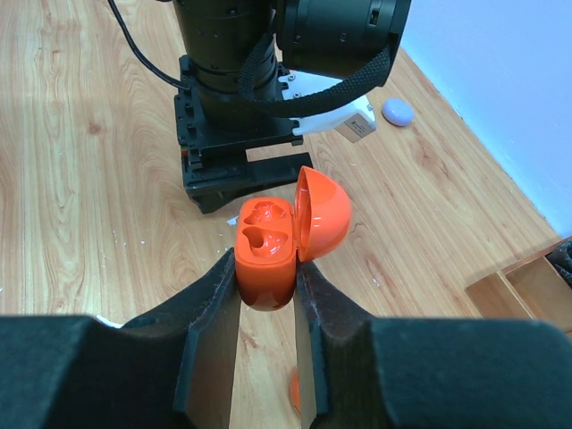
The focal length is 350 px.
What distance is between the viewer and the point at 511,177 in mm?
593

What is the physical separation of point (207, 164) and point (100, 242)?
0.118 metres

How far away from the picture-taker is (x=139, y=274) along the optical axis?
28.8 centimetres

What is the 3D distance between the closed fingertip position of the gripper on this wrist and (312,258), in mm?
39

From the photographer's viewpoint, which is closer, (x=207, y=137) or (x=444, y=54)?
(x=207, y=137)

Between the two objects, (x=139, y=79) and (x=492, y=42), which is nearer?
(x=139, y=79)

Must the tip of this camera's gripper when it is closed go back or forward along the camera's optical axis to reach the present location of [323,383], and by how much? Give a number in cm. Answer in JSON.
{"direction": "back", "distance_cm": 9.3}

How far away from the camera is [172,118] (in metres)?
0.401

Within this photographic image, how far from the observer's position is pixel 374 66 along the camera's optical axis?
0.567ft

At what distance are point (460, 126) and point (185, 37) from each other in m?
0.556

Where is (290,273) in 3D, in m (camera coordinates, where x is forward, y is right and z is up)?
(0.112, 0.002, -0.020)

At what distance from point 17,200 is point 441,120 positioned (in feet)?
1.990

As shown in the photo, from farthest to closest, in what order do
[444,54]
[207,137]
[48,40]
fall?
1. [444,54]
2. [48,40]
3. [207,137]

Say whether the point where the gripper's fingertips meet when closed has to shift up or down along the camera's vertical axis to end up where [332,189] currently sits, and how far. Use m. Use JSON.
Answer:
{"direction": "up", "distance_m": 0.027}

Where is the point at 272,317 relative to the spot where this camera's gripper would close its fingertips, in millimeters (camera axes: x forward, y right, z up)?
(154, -3, -73)

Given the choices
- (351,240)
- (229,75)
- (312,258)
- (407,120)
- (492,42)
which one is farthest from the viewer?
(492,42)

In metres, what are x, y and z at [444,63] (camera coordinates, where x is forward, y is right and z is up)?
(0.674, 0.315, 0.290)

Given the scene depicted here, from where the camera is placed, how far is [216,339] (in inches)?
3.36

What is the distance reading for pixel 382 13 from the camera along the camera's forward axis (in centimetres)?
16.4

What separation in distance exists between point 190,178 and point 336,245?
17.4cm

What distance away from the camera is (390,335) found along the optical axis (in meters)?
0.033

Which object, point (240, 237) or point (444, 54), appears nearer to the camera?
point (240, 237)

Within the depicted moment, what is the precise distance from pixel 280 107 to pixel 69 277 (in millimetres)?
212

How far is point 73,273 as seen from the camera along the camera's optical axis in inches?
10.70

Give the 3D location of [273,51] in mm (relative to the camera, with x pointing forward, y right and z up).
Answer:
(215, -6, 100)

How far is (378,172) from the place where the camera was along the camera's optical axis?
46.2cm

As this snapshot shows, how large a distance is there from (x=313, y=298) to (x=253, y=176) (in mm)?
186
